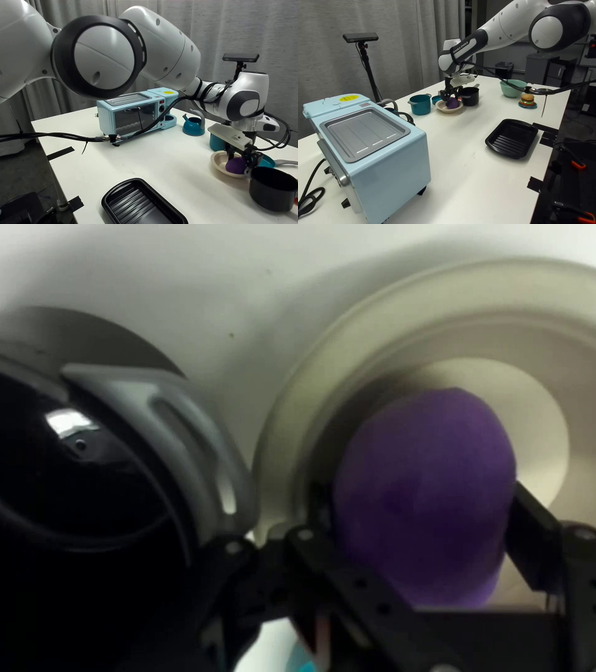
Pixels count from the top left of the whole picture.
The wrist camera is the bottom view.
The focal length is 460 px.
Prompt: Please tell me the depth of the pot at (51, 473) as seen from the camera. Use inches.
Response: Roughly 7.7 in.

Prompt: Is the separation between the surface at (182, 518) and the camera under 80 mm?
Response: No.

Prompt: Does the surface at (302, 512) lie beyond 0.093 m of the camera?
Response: Yes.

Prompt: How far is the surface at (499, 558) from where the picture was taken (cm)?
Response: About 14.4 cm.

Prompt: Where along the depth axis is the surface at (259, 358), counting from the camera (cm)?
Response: I'd say 17.6 cm.

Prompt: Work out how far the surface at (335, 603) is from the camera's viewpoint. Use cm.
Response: The surface at (335, 603) sits about 9.3 cm away.

